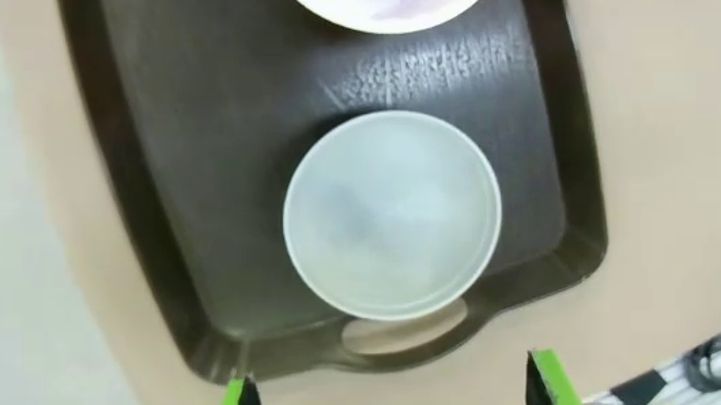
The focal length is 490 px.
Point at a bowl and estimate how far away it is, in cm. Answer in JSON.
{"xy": [391, 214], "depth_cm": 28.4}
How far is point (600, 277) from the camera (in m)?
0.33
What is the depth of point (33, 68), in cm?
26.0
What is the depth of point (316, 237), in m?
0.27
